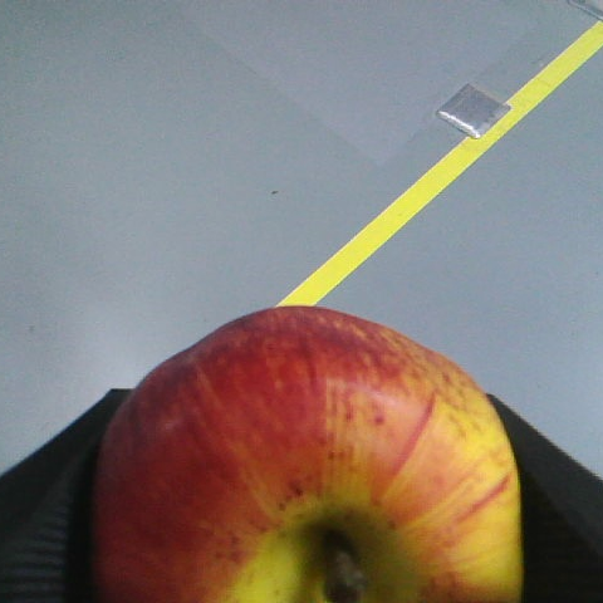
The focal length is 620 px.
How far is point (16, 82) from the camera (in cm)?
168.2
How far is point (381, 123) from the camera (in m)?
1.46
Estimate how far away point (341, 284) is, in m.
1.29
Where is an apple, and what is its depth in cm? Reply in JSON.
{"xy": [308, 457], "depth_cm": 8.2}
